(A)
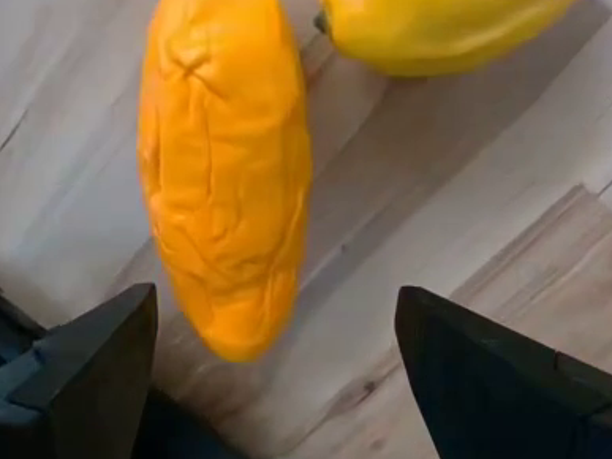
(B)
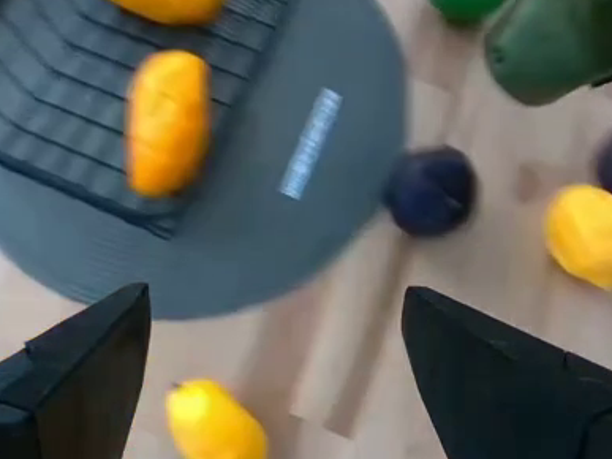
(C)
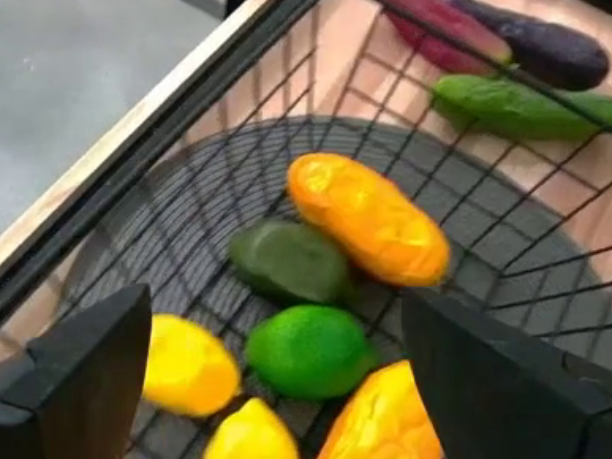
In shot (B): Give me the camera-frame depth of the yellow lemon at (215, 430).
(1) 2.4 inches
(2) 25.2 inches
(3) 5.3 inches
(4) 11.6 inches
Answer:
4
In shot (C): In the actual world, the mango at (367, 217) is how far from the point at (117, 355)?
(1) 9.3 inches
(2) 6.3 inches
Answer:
1
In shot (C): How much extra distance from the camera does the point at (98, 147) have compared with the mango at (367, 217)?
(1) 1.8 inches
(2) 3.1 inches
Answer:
1
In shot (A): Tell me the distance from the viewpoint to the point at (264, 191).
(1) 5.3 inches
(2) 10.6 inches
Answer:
1
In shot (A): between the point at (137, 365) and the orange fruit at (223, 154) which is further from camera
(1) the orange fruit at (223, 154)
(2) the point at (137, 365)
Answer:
1
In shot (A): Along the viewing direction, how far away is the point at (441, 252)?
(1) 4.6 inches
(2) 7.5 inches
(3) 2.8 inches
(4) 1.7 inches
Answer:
2
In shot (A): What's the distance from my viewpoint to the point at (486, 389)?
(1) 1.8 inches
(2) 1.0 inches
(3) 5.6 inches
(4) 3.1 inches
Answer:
4
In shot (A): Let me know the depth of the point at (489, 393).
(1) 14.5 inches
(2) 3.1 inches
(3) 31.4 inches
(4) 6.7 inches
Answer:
2
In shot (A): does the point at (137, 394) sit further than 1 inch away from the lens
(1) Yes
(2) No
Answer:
1
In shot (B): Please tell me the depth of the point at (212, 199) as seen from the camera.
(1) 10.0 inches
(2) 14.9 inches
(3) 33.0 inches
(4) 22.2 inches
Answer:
2
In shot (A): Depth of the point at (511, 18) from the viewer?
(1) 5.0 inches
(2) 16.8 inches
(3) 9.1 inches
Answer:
1
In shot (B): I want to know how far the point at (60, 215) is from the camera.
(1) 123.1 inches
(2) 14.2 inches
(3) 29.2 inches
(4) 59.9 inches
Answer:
2
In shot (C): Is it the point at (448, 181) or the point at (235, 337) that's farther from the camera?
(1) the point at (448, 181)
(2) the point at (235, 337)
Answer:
1
